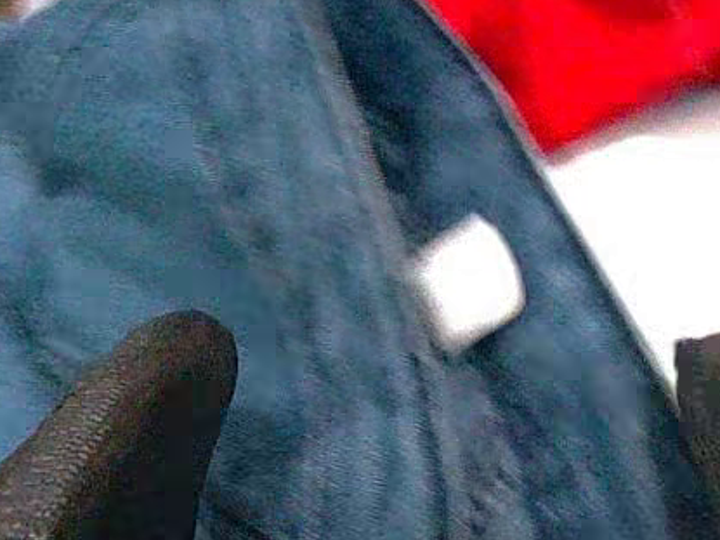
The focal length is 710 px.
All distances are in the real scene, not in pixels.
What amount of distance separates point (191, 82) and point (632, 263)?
9.6cm

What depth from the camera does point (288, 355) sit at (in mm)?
119

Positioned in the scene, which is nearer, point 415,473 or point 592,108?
point 415,473

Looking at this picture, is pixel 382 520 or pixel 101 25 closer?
pixel 382 520

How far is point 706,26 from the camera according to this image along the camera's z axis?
13.7 centimetres

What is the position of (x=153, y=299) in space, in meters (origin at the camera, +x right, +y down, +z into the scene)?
(-0.041, 0.006, 0.141)

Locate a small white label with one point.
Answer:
[469,280]

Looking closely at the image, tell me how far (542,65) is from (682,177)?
1.62 inches

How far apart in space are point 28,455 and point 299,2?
101 millimetres

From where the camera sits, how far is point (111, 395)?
7.0 centimetres

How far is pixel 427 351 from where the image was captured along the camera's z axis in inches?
4.37

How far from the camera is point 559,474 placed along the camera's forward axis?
10.8cm

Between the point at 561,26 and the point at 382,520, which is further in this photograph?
the point at 561,26

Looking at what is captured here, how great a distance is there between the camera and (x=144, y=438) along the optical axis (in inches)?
2.71

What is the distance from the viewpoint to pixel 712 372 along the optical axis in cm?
8.8

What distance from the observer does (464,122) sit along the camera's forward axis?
0.492 ft

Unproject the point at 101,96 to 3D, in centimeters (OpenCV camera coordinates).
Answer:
(-5.7, -3.8, 15.7)

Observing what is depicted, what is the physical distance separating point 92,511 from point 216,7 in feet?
0.372
